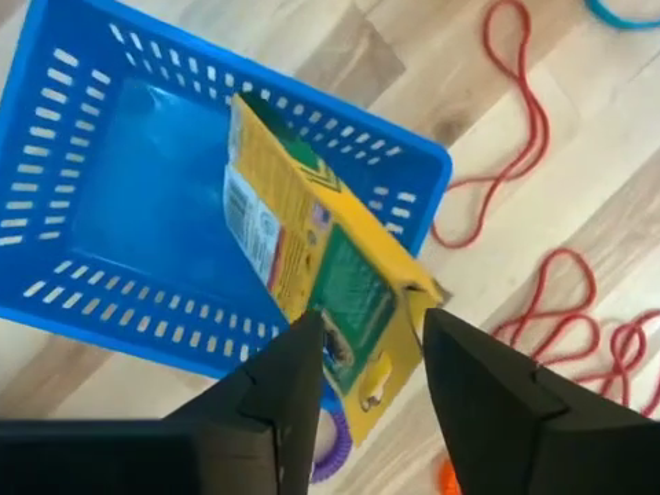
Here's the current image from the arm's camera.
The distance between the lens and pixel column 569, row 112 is 0.242 m.
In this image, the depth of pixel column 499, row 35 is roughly 0.228 m.
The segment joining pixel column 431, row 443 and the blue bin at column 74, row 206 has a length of 0.226 m.
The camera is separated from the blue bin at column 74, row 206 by 0.197 m.
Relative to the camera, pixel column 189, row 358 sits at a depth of 0.169 m.
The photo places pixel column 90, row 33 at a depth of 0.158 m.
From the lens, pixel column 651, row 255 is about 0.267 m away.
